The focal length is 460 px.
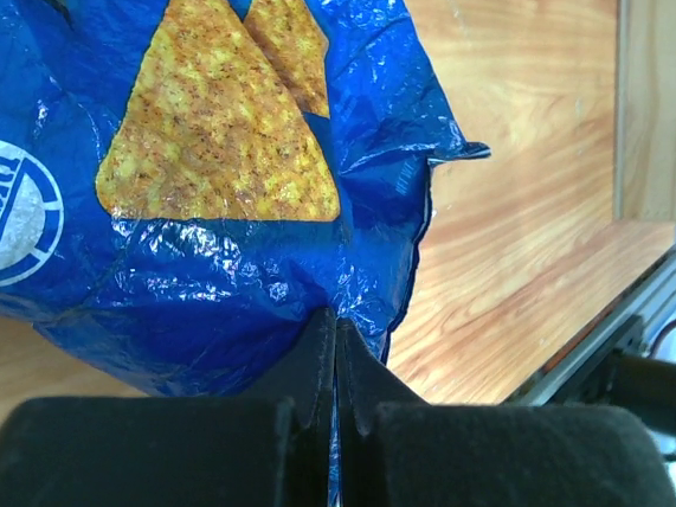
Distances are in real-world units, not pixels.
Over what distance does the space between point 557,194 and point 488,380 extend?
0.473 feet

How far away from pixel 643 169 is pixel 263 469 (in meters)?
0.452

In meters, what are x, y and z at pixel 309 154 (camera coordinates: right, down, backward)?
(-0.008, -0.026, -0.125)

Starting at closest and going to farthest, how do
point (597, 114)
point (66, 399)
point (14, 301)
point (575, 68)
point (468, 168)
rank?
point (66, 399)
point (14, 301)
point (468, 168)
point (575, 68)
point (597, 114)

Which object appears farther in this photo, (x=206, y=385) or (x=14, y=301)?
(x=206, y=385)

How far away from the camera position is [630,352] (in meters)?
0.454

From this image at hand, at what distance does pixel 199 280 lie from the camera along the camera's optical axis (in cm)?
10.0

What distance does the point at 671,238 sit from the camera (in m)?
0.558

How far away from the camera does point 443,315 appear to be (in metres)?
0.248

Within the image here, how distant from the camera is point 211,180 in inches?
4.16

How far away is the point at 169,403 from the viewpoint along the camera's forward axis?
0.113 ft

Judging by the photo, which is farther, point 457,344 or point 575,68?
point 575,68

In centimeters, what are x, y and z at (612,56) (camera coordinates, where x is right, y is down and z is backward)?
(22.6, -16.2, -38.2)

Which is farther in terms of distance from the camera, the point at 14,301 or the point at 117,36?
the point at 117,36

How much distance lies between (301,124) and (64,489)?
10.7cm

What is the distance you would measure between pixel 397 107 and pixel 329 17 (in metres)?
0.041

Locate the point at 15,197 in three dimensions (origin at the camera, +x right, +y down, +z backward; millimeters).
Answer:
(-55, -10, -79)

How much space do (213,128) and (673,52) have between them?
405 mm

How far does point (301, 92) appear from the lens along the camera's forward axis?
0.131 meters

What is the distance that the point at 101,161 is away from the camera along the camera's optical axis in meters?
0.089

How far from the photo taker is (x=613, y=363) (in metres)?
0.404

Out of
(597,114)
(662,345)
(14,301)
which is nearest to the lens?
(14,301)

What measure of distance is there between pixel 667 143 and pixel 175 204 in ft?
1.366
